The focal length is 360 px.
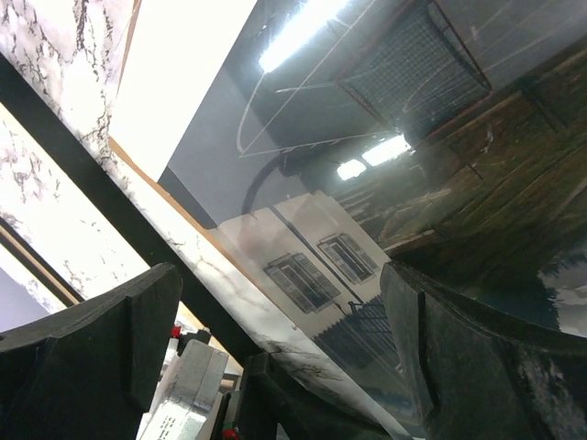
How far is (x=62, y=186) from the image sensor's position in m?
0.287

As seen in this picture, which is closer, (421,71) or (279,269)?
(421,71)

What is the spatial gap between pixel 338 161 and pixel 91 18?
0.128 m

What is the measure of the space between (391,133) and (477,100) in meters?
0.027

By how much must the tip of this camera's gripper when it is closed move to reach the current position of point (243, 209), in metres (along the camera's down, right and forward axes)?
(-0.026, -0.020, 0.029)

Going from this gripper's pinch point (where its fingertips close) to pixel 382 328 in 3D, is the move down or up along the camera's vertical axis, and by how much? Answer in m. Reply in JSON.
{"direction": "down", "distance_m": 0.034}

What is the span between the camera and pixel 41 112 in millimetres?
219

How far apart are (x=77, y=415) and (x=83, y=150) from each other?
0.197m

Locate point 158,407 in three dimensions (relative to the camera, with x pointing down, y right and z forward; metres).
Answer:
(0.087, -0.065, 0.168)

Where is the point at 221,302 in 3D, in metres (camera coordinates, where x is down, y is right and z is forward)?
(0.059, -0.055, 0.265)

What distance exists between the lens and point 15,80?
8.43 inches

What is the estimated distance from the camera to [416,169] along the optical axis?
0.118 metres

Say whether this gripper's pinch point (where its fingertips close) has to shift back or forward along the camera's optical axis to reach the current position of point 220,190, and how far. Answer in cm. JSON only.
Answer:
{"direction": "forward", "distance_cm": 2.9}

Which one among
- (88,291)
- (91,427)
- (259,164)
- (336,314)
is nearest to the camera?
(91,427)

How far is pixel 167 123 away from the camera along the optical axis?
16.8cm

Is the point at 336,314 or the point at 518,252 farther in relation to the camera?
the point at 336,314

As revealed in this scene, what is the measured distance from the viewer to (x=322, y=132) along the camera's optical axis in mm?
128

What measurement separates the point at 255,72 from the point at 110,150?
0.435ft

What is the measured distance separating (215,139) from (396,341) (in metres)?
0.111

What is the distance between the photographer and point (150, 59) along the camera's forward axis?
14.8cm

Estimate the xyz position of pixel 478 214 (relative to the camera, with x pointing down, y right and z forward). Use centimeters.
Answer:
(-0.2, 6.0, 11.7)

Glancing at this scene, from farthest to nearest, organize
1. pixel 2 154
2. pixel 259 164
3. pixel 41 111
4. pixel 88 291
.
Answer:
pixel 88 291, pixel 2 154, pixel 41 111, pixel 259 164

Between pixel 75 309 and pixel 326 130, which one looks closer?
pixel 75 309

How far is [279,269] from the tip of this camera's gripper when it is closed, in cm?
4.5

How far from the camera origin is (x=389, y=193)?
13.0 cm

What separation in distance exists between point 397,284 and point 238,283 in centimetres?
13.1

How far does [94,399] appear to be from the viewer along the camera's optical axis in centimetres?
8.4
